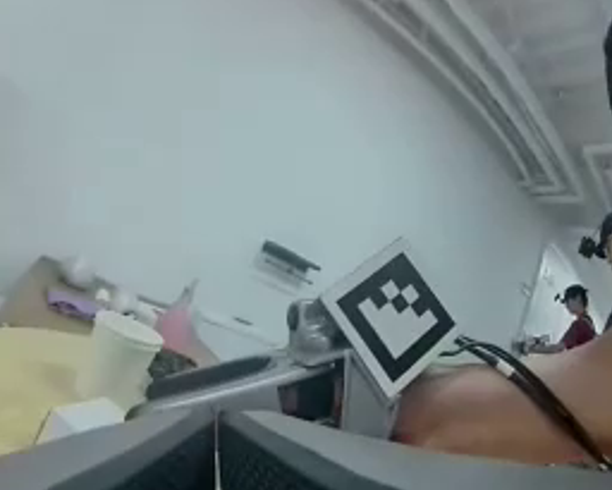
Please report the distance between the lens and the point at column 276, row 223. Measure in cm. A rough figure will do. 159 centimetres.
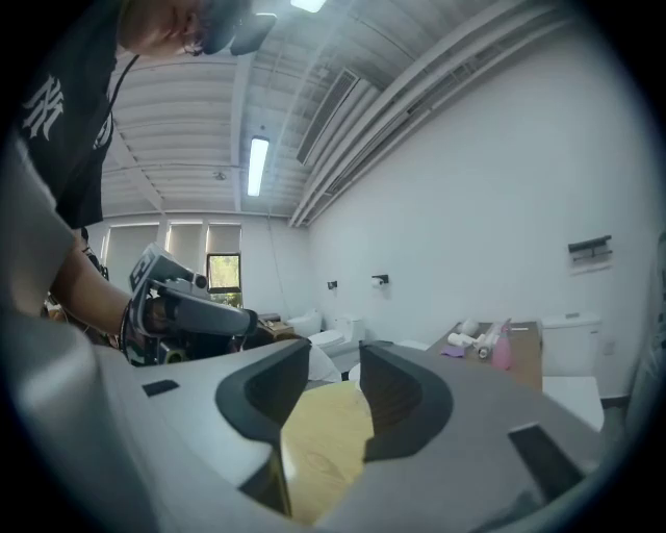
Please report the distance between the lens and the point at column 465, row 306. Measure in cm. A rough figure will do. 95 centimetres.
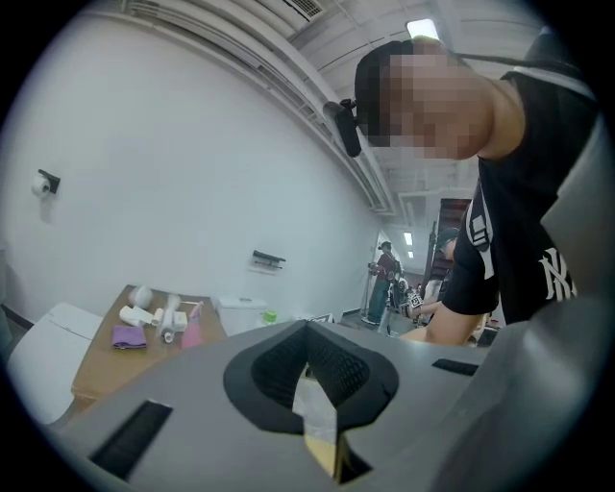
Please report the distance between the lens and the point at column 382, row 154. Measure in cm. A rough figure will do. 162 centimetres.
